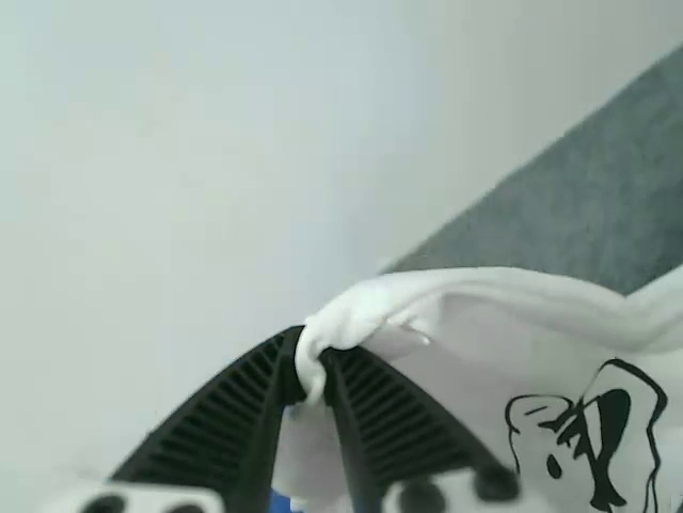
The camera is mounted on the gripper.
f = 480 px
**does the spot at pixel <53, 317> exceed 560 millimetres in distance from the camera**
no

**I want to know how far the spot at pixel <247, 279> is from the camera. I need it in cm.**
about 49.2 centimetres

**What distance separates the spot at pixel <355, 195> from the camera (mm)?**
about 492 millimetres

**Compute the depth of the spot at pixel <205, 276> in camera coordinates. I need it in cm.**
about 47.1 centimetres

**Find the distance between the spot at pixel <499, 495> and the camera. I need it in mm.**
about 73 millimetres

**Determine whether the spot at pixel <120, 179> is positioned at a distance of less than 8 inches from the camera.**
no

